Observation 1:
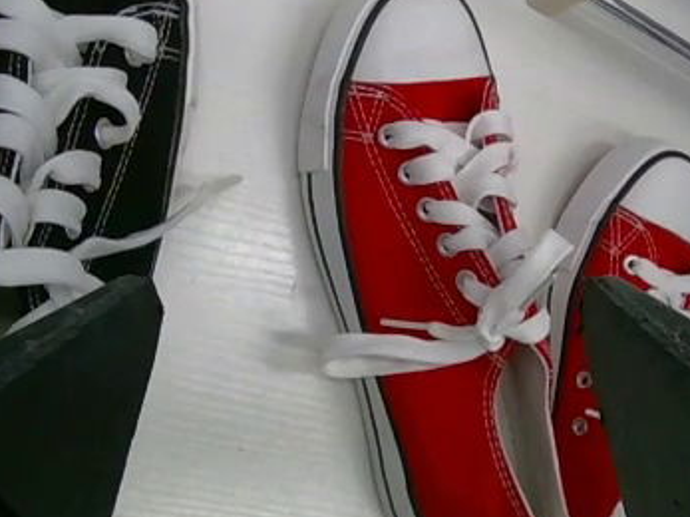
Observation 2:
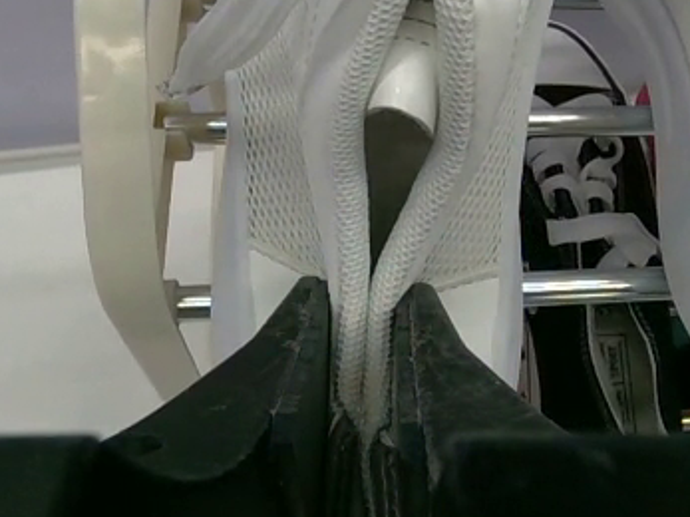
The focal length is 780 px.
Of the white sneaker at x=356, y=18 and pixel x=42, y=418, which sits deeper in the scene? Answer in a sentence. Between the white sneaker at x=356, y=18 and pixel x=42, y=418, the one lying at greater depth is pixel x=42, y=418.
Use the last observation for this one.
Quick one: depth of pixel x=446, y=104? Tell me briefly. Measured from the camera, pixel x=446, y=104 is 12.4 cm away.
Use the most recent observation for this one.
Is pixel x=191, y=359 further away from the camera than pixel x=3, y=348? No.
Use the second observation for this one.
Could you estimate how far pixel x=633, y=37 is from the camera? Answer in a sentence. The distance from the camera to pixel x=633, y=37 comes out to 24.2 cm.
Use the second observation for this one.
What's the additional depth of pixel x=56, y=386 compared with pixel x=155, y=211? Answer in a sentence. Relative to the camera, pixel x=56, y=386 is deeper than pixel x=155, y=211 by 37.2 cm.
